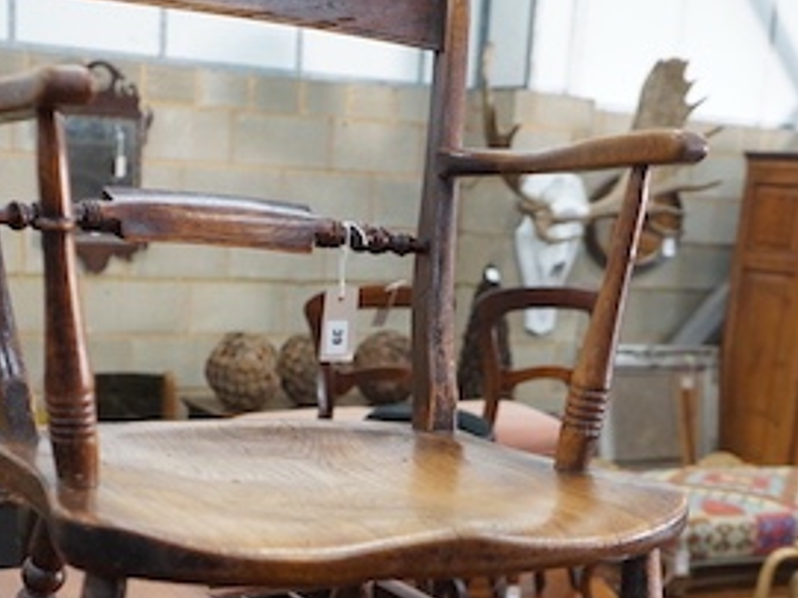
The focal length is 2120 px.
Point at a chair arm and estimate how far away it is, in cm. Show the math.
Pixel: (578, 154)
Edge pixels: (440, 166), (705, 145)
Size in the image = sqrt((705 - 440)^2 + (166 - 145)^2) = 266 px
Real size: about 20.1 cm
Distance = focal length * real size / size in the image = 2120 * 20.1 / 266 = 160.2 cm
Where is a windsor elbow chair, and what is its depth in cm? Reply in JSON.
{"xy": [254, 466], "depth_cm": 165.1}
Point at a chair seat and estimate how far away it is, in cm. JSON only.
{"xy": [319, 514], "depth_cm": 147.9}
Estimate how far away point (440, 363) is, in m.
1.913
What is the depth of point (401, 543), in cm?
142.0
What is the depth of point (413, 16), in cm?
186.1
